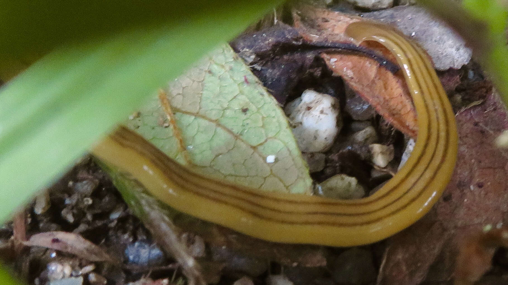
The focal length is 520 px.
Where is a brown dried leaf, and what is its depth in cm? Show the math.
Pixel: (361, 68)
Opposite edges: (305, 9), (417, 132)
Span in pixels = √((417 − 305)² + (132 − 9)²) = 166 px
True span ≈ 2.9 cm
Distance = focal length × true span / span in pixels = 520 × 2.9 / 166 = 9.1 cm
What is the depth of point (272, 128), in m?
0.079
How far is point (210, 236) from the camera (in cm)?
7.7
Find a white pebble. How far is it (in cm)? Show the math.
Pixel: (314, 121)
Opposite edges: (310, 90), (318, 151)
Span in pixels = √((318 − 310)² + (151 − 90)²) = 62 px
True span ≈ 1.0 cm
Distance = focal length × true span / span in pixels = 520 × 1.0 / 62 = 8.4 cm
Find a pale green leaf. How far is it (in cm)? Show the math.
Pixel: (225, 127)
Opposite edges: (167, 92), (311, 180)
Span in pixels = √((311 − 167)² + (180 − 92)²) = 169 px
True span ≈ 2.6 cm
Distance = focal length × true span / span in pixels = 520 × 2.6 / 169 = 8.0 cm
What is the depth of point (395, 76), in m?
0.094
